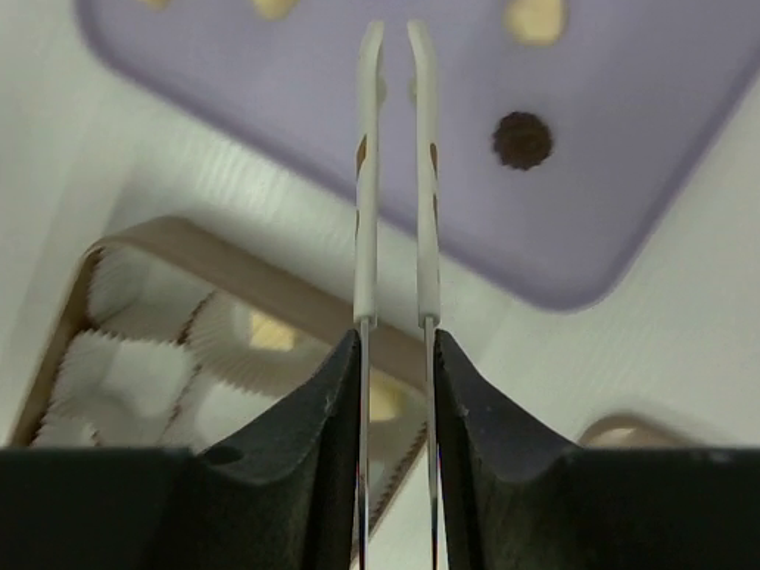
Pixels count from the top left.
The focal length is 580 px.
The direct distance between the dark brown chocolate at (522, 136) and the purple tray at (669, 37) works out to 9 cm.
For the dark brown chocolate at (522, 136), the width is 3 cm.
